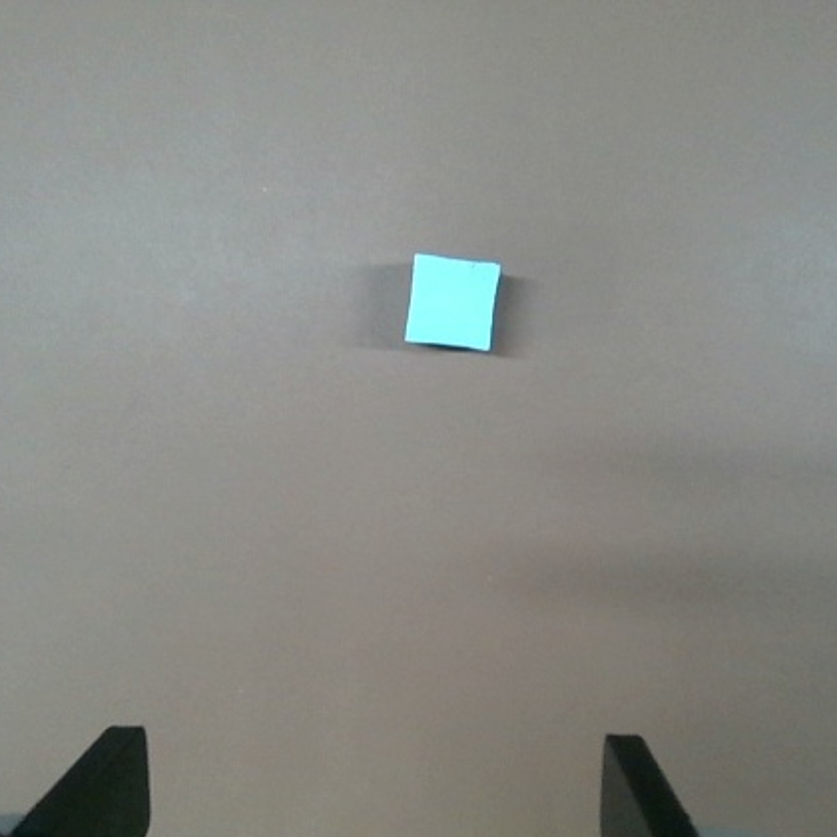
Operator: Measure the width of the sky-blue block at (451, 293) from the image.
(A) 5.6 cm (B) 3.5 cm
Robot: (A)
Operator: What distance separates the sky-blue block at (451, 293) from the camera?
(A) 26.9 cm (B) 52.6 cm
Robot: (B)
